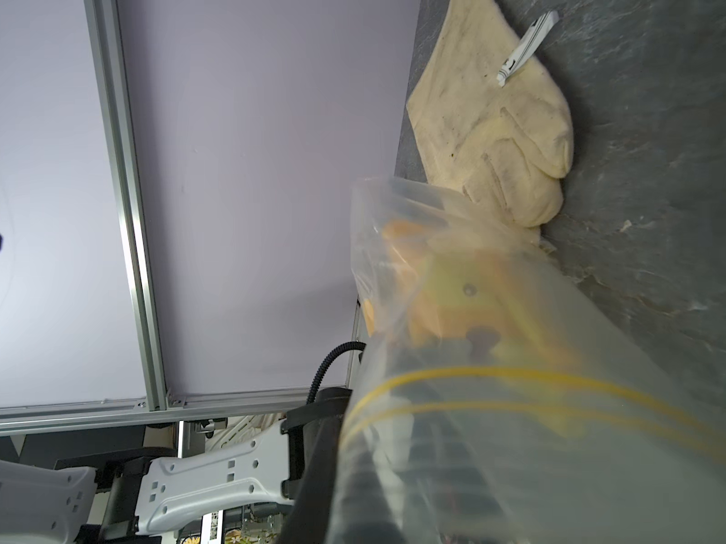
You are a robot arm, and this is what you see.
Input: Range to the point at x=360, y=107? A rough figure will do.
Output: 17 in
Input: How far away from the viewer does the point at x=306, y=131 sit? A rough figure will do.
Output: 17 in
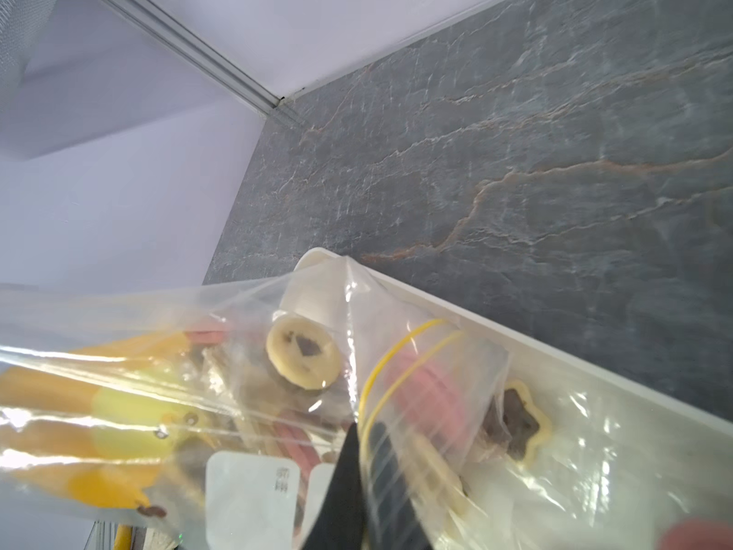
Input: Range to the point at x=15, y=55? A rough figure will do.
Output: 13 in
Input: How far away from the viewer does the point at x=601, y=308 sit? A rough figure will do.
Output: 5 in
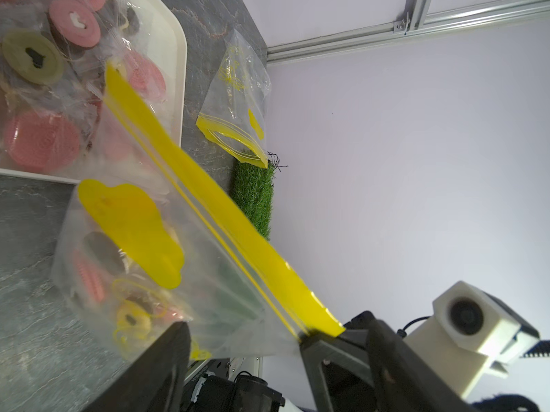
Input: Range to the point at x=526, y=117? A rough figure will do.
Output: 21 in
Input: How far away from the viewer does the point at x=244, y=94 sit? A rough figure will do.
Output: 17 in
